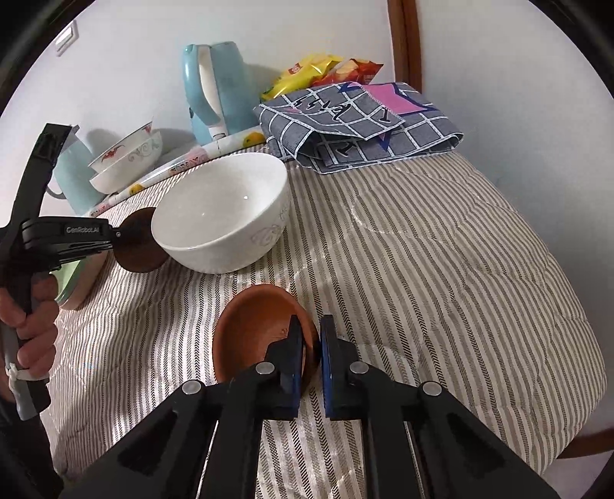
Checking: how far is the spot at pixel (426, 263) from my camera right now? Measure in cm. 17.4 centimeters
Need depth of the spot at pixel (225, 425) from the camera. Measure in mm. 49 millimeters
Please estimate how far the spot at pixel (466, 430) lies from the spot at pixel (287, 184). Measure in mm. 172 millimeters
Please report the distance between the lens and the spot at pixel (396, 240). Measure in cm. 19.3 centimeters
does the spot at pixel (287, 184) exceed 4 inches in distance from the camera Yes
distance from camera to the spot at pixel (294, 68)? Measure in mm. 369 millimeters
